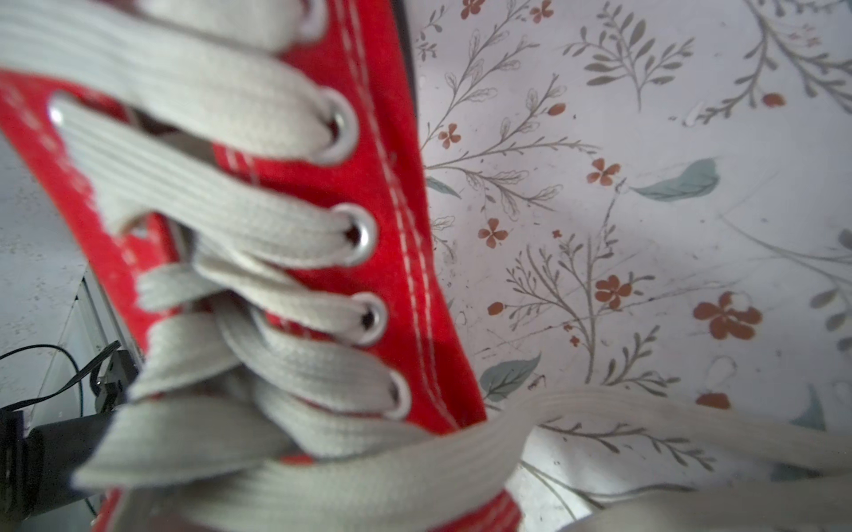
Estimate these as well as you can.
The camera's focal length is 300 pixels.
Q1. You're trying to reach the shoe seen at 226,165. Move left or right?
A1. Left

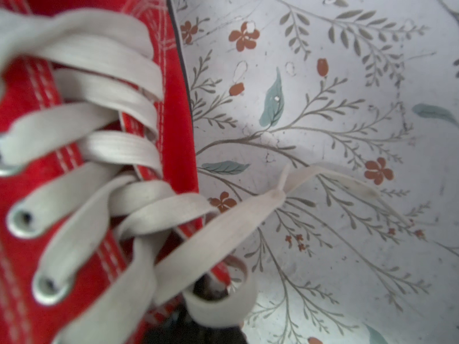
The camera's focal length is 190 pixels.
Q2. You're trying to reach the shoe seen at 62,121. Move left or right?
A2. Left

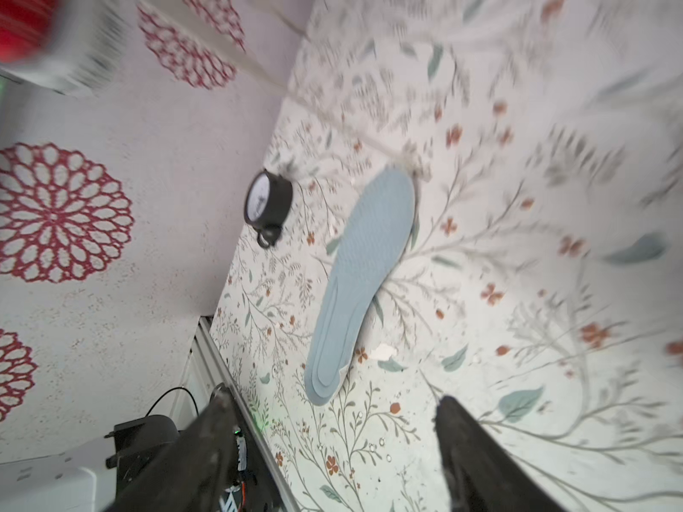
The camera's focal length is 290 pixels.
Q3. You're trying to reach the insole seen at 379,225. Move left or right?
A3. Right

